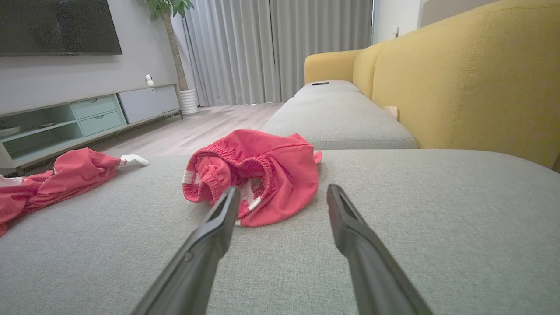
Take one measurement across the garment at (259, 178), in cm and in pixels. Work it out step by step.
Actual size ~ 18.6 cm
Opposite edges: (185, 172), (317, 183)
Size in the image = sqrt((317 - 185)**2 + (183 - 172)**2) = 132 px
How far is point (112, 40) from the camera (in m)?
2.325
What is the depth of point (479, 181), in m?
0.319
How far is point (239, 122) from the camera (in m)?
2.596
